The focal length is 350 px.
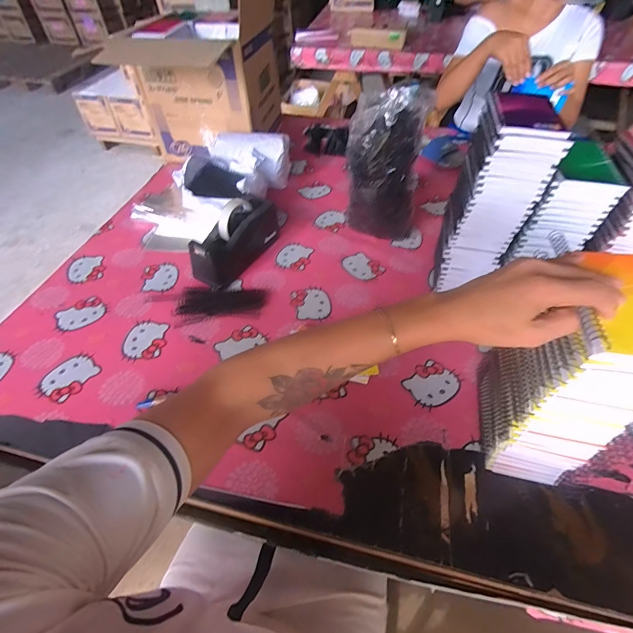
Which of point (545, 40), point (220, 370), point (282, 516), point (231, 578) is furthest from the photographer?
point (545, 40)

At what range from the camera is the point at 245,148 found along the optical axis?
87.3 centimetres

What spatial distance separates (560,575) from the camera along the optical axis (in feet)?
1.323

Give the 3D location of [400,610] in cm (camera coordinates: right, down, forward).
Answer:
(25.7, 90.4, 108.5)

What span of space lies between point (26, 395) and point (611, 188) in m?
0.904

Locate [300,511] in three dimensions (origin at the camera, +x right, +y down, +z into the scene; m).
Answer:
(-0.021, 0.245, 0.445)

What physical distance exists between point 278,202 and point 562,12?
3.535ft

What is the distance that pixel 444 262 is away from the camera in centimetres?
63.5

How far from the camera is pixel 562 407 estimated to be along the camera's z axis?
33.8 centimetres

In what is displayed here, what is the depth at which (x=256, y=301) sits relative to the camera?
0.678 meters

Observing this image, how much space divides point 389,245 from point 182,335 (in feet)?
1.576

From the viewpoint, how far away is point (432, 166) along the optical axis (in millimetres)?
1007

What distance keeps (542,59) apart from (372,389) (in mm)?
1229

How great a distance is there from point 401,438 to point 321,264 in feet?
1.285

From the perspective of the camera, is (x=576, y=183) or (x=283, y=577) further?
(x=283, y=577)

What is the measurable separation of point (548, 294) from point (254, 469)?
403mm

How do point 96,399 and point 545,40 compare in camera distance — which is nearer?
point 96,399

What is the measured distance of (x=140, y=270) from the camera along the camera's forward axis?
742 mm

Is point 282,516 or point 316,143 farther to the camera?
point 316,143

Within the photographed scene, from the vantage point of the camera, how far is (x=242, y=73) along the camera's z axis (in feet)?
2.783

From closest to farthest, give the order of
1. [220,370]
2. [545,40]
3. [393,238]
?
[220,370]
[393,238]
[545,40]

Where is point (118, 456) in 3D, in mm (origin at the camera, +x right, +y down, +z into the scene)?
(-136, 96, 243)

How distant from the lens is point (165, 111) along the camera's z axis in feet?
3.145
